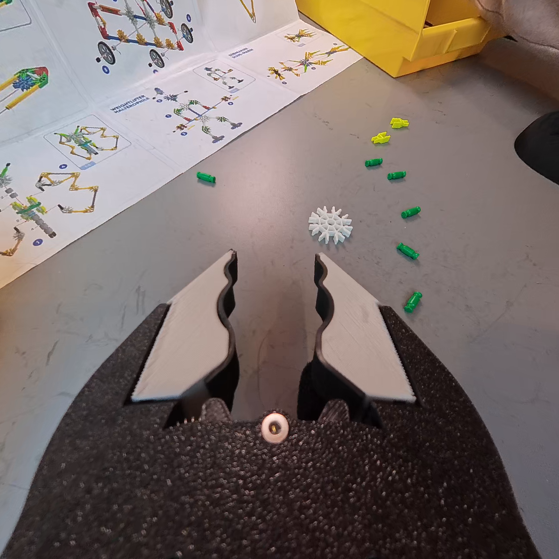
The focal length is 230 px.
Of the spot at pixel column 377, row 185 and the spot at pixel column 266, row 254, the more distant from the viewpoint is the spot at pixel column 377, row 185.
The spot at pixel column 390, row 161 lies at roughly 25cm from the camera.
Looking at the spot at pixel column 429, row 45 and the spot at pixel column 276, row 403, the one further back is the spot at pixel column 429, row 45.
